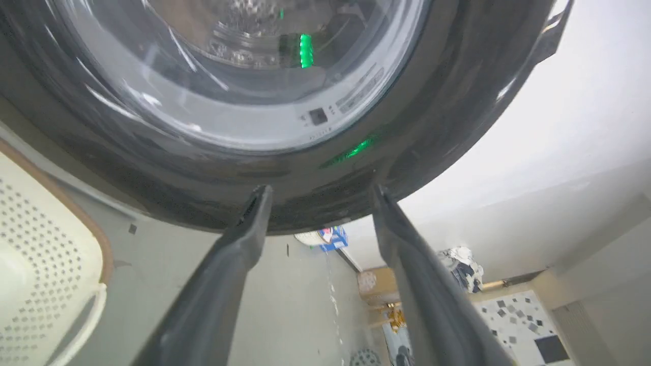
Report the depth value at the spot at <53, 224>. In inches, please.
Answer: approximately 12.8 inches
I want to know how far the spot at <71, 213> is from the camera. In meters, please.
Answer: approximately 0.318 meters
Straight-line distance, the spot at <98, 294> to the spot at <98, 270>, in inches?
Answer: approximately 1.4 inches
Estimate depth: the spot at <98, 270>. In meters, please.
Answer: approximately 0.345 meters
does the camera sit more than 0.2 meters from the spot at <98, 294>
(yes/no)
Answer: yes
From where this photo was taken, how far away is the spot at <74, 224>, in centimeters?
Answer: approximately 32.5 centimeters
